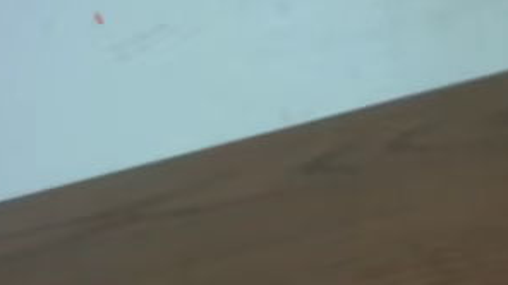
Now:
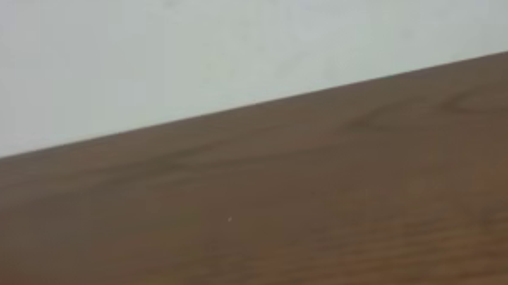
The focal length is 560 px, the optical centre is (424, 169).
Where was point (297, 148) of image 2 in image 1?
[257, 192]
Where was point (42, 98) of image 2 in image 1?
out of view
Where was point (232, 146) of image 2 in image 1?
[193, 192]
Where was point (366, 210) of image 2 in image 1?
[326, 254]
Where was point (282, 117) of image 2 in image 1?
[239, 160]
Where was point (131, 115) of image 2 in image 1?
[88, 164]
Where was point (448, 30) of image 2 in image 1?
[394, 68]
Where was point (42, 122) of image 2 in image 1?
out of view
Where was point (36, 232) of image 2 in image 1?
out of view
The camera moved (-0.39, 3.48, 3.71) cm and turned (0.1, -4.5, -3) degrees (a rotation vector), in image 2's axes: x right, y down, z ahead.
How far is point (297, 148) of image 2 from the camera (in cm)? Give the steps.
Same point in image 1: (257, 192)
Lens distortion: small
Without the rotation = (257, 192) rotated by (-0.1, 4.5, 3) degrees = (303, 185)
Disparity in y = 185 - 148 = 37 px
Pixels from centre = 185 - 169 = 16 px
Depth = (focal length × move down - pixels from centre × move ahead) / disparity = (560 × 3.48 - 16 × 3.71) / 37 = (1948.8 - 59.36) / 37 = 1889.44 / 37 = 51.1 cm
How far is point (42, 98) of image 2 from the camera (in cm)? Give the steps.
Same point in image 1: out of view, so can't triangulate
Depth ≈ 58.1 cm
